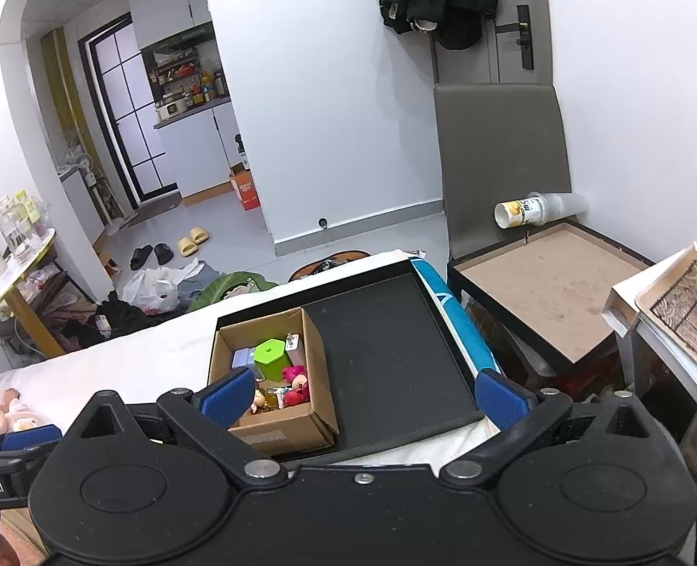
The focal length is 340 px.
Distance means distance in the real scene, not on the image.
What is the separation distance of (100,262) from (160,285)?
0.794 meters

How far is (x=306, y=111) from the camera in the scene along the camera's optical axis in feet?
4.621

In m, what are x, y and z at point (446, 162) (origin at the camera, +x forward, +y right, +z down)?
(0.745, 0.227, -0.283)

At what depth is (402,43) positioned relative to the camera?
127.3 centimetres

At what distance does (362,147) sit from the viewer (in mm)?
1558

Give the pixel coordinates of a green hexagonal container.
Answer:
[270,359]

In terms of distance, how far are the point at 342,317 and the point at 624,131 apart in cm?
78.7

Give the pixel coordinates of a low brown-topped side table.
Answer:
[552,283]

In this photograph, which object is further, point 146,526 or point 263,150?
point 263,150

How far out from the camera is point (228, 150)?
2497mm

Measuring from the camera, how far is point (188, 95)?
2.381 m

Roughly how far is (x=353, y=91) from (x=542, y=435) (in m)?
1.604

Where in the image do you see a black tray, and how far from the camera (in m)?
(391, 348), 0.567 m

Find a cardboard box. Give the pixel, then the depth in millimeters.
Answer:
[281, 433], 395 millimeters

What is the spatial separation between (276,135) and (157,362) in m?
1.167

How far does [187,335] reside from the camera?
701mm

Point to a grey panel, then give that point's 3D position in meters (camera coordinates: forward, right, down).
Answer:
(497, 159), at (0.757, 0.368, -0.310)

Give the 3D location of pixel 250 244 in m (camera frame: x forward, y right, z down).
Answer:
(1.916, -0.564, -0.224)

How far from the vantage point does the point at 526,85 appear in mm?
695

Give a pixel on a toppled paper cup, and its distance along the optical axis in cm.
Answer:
(525, 212), 73.5 cm

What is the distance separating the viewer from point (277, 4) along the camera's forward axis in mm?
1074

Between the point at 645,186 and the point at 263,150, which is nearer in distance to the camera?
the point at 645,186

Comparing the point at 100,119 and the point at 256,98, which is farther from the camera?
the point at 100,119
